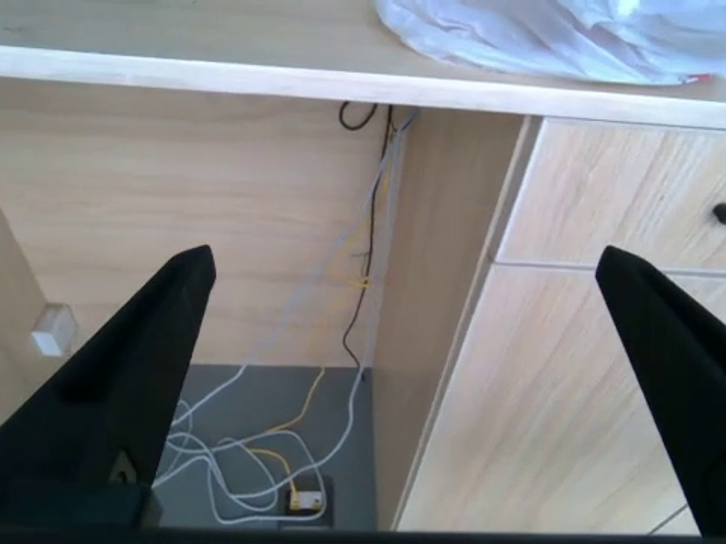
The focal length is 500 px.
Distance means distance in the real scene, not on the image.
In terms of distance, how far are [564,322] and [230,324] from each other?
83.8 cm

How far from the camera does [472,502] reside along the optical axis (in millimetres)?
759

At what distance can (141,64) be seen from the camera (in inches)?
12.31

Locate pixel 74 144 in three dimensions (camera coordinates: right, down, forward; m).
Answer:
(-0.481, -0.214, 0.860)

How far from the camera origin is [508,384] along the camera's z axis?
0.555 m

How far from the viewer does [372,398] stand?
118.8cm

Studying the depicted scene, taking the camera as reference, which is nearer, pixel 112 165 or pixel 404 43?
pixel 404 43

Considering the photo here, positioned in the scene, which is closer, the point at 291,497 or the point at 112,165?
the point at 112,165

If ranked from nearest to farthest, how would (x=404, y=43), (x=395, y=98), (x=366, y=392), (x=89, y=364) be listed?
1. (x=89, y=364)
2. (x=395, y=98)
3. (x=404, y=43)
4. (x=366, y=392)

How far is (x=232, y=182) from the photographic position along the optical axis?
91.7 centimetres

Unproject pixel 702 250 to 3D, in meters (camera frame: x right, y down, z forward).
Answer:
(0.296, -0.019, 0.430)

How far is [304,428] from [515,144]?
0.926m

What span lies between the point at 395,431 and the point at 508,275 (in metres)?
0.492

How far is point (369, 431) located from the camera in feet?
3.783

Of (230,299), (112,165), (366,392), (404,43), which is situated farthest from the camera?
(366,392)

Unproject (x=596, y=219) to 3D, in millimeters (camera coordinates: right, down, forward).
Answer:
(190, -42, 404)

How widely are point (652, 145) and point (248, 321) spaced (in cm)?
94.0

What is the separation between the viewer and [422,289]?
2.234 feet

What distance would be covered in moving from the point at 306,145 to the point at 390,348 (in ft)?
1.300

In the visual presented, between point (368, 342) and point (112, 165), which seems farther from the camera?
point (368, 342)

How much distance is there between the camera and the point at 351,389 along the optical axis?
1.218 metres

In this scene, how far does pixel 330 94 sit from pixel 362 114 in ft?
1.755

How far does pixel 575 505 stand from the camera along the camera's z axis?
0.784 metres
